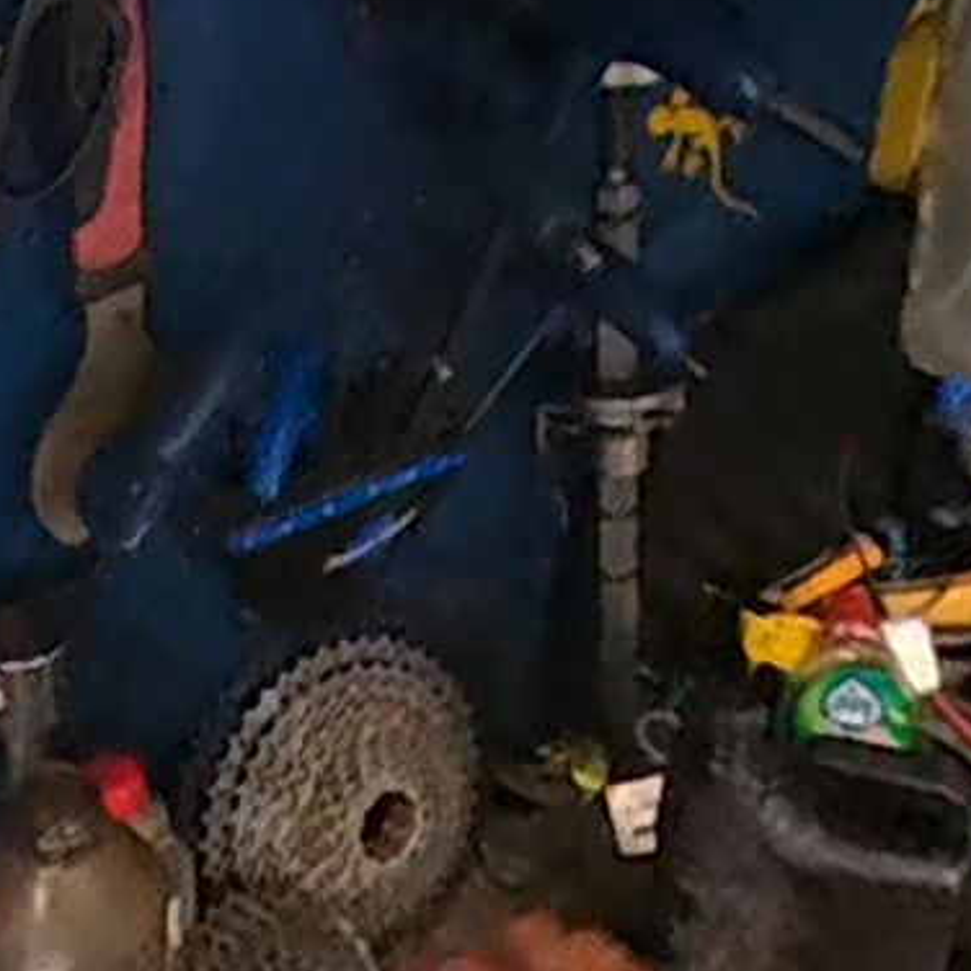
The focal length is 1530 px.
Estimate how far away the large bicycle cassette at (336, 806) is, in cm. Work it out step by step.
Edge pixels: (374, 631), (374, 944)
Real size ≈ 15.1 cm
Size in the image = 944 − 631 = 313 px
Distance = focal length × real size ÷ size in the image = 1530 × 15.1 ÷ 313 = 73.8 cm
